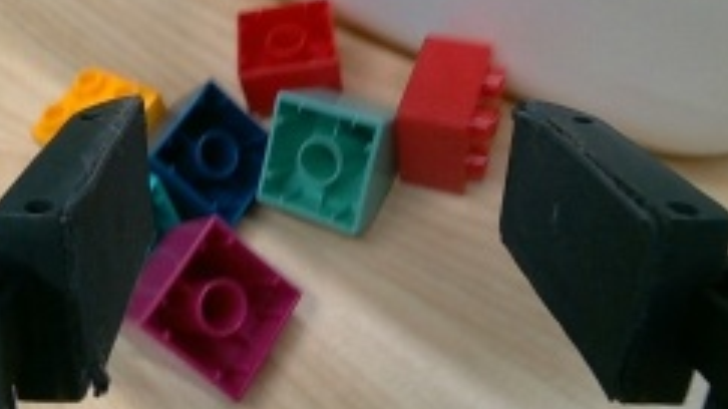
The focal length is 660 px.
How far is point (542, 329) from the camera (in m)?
0.158
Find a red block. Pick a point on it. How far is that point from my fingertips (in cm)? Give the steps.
Where the fingertips would meet: pixel (327, 161), depth ≈ 11.2 cm
Red block: pixel (446, 112), depth ≈ 16.7 cm
Ahead = object depth - fingertip depth = 16.7 - 11.2 = 5.5 cm
Right of the fingertips ≈ 3.5 cm
Down from the fingertips ≈ -0.9 cm
Straight-line distance = √(ahead² + right² + down²) = √(5.5² + 3.5² + (-0.9)²) = 6.6 cm
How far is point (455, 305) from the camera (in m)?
0.166
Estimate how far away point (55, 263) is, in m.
0.071
